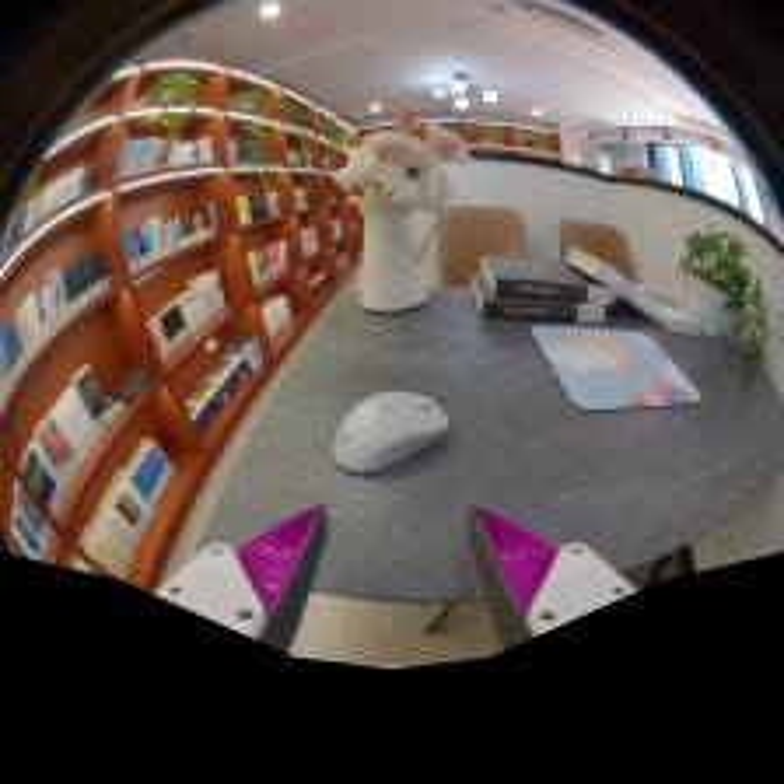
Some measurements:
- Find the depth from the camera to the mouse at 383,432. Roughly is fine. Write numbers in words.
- Two hundred forty-nine millimetres.
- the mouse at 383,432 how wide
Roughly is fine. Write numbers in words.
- Sixty-one millimetres.
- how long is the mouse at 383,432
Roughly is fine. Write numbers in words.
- One hundred four millimetres.
